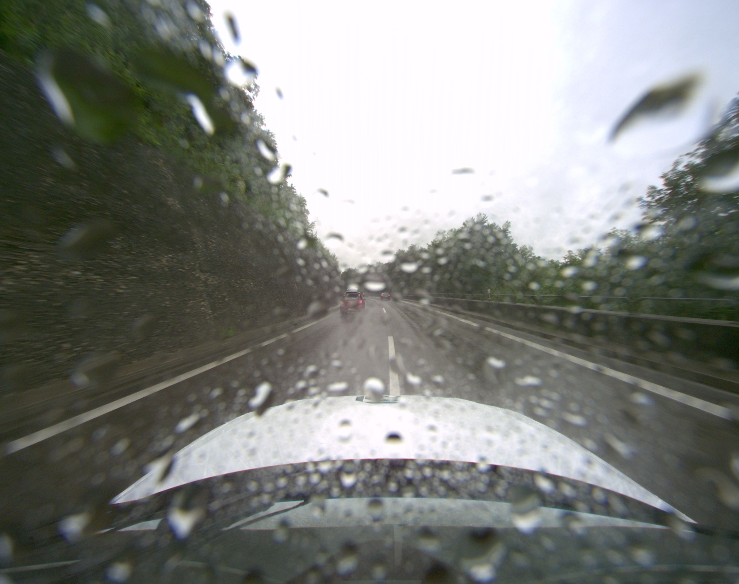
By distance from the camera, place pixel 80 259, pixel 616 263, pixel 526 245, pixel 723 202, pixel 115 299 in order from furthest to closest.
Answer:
pixel 526 245 → pixel 616 263 → pixel 723 202 → pixel 115 299 → pixel 80 259

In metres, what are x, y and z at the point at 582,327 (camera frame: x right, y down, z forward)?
(6.00, 1.06, 8.00)

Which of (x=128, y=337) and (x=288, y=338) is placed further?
(x=288, y=338)

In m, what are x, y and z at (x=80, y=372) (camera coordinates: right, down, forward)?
(-5.20, 1.44, 4.89)

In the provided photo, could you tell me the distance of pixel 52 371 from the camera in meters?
4.50

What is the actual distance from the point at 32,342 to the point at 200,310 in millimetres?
4082

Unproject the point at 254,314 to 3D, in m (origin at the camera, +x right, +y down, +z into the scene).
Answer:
(-5.11, 1.00, 11.79)

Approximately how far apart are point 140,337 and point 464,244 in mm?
37806

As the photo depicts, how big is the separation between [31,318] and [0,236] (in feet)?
4.49

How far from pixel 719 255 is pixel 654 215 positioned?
7.87 ft

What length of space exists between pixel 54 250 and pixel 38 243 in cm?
23

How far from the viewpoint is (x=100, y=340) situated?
5.39 metres

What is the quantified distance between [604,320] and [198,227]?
12.7m

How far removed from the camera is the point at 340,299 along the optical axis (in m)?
19.0

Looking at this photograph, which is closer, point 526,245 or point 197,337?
point 197,337

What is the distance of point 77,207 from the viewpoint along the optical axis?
18.8ft

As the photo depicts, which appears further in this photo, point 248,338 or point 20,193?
point 248,338

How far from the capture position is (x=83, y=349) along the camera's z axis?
5.05m

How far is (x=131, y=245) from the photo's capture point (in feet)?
22.1

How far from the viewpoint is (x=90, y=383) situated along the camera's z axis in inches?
184

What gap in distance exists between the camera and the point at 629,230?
48.6ft

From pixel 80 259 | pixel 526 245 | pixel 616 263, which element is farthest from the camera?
pixel 526 245

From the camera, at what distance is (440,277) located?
1727 inches
